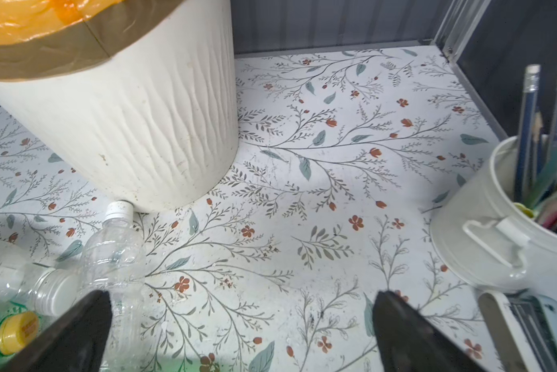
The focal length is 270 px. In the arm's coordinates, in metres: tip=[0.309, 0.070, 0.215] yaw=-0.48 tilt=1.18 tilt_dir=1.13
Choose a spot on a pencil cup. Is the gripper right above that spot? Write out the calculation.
Pencil cup: pixel (493, 246)
Spot straight below the gripper: (262, 362)
Offset right in the image: about 0.194 m
Offset up in the image: about 0.061 m
Image right, in the arm's axes = (cos(yaw), sin(yaw)) = (cos(-0.48), sin(-0.48)) = (0.887, -0.462)
Image up, in the arm's axes = (-sin(yaw), cos(yaw)) = (0.462, 0.887)
Move = offset right * image right + offset up * image up = 0.194 * (0.887, -0.462) + 0.061 * (0.462, 0.887) = (0.200, -0.036) m
Goal = tip + move = (0.309, 0.070) + (0.200, -0.036) = (0.509, 0.034) m
Length of the move = sqrt(0.200^2 + (-0.036)^2) = 0.203 m
Lined up (within 0.02 m)? 0.203 >= 0.02, so no
